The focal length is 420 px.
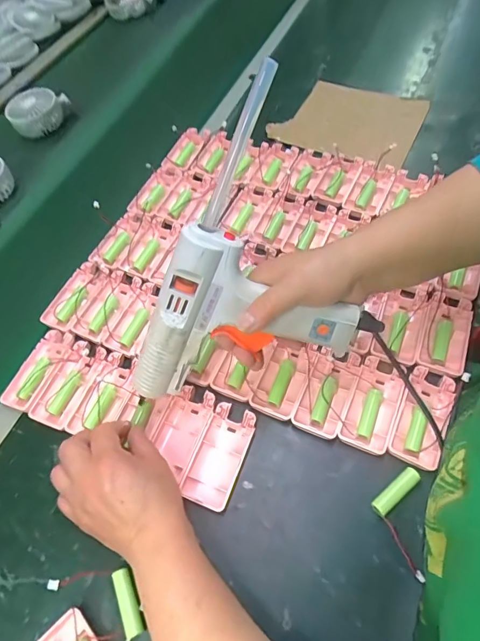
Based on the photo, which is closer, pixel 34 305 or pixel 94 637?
pixel 94 637

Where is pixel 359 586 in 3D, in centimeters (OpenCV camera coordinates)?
(9.8, 21.7, 34.5)

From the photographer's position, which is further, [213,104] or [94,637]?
[213,104]

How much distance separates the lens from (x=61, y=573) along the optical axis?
0.368m

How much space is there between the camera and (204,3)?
1.140 m

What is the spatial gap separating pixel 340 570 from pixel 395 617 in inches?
1.98

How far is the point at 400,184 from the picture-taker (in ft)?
1.867

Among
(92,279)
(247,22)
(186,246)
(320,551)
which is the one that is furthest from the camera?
(247,22)

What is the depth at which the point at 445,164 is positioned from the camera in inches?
24.72

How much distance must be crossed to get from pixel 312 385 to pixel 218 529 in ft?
0.529

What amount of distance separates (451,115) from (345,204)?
0.266 meters

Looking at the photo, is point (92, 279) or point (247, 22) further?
point (247, 22)

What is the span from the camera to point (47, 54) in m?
1.098

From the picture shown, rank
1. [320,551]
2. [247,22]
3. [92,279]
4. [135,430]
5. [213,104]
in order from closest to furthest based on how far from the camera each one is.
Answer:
1. [320,551]
2. [135,430]
3. [92,279]
4. [247,22]
5. [213,104]

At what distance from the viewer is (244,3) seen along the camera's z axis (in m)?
1.111

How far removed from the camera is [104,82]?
1237mm

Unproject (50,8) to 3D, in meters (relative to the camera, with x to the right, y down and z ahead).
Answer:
(-0.443, -0.730, 0.988)

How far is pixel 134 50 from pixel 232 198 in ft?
2.909

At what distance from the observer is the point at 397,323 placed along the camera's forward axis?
458 millimetres

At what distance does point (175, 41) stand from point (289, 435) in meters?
1.248

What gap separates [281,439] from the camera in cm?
41.5

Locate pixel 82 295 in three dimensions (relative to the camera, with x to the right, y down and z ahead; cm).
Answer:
(-19.4, -3.0, 51.7)

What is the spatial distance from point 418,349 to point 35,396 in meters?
0.403
